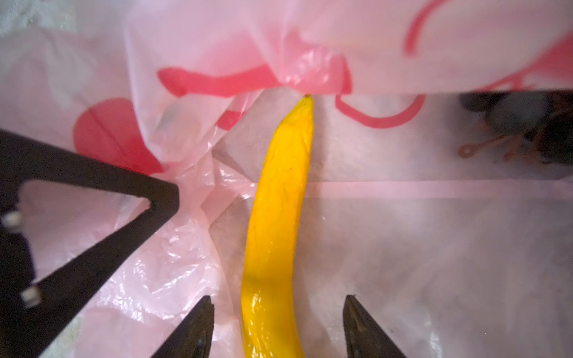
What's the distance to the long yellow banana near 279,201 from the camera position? approx. 4.2 inches
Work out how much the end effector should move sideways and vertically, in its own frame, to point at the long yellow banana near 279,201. right 0.1 inches and up 1.4 inches
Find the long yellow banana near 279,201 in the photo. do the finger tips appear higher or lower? lower
